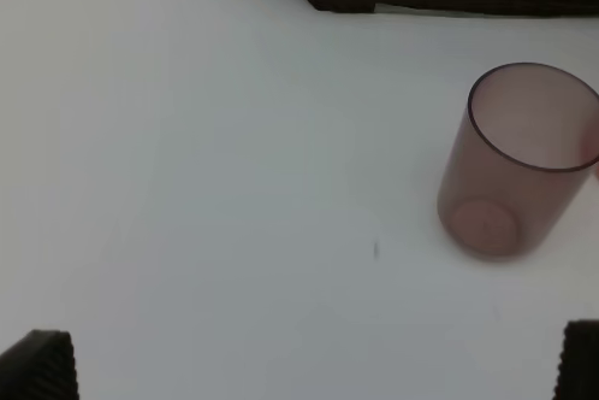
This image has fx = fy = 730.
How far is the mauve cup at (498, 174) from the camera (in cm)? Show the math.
True size: about 11.3 cm
Opposite edges: (453, 237), (571, 75)
Apparent size = sqrt((571 - 453)^2 + (237 - 75)^2) = 200 px
Distance from the camera = focal length * true size / apparent size = 730 * 11.3 / 200 = 41.2 cm
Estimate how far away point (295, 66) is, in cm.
52.9
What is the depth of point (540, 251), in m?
0.44
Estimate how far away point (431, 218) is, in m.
0.45
